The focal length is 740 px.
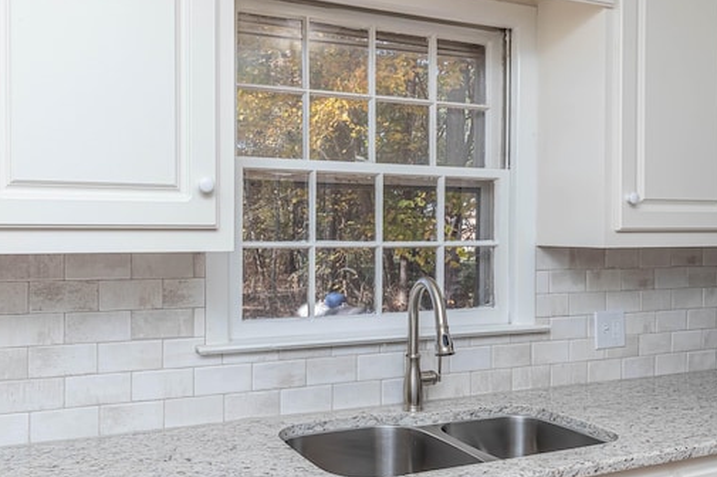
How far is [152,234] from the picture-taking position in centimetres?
145

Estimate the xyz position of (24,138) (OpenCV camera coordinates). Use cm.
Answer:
(-60, -18, 135)

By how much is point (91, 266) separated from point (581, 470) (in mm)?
1154

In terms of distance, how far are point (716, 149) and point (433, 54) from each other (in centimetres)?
84

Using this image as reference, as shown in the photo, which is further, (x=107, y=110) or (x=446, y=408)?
(x=446, y=408)

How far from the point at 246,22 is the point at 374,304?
82cm

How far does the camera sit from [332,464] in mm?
1799

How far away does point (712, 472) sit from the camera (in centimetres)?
165

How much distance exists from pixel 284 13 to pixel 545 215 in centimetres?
94

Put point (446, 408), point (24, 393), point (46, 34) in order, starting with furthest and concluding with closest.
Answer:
point (446, 408) → point (24, 393) → point (46, 34)

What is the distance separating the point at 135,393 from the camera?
1.74 metres

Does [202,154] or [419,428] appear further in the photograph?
[419,428]

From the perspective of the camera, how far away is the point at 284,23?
1.97 meters

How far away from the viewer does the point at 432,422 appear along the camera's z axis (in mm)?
1900

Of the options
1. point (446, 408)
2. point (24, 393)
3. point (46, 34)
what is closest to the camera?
point (46, 34)

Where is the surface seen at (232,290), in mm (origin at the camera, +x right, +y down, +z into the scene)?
(-318, 131, 1875)

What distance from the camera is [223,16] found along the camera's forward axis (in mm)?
1511

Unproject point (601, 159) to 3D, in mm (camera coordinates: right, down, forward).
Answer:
(642, -208, 1961)

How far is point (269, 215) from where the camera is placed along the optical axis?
1.95m

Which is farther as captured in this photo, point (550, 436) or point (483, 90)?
point (483, 90)

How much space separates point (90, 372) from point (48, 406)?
11cm

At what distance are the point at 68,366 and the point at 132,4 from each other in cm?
81

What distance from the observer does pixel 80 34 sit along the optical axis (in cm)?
139
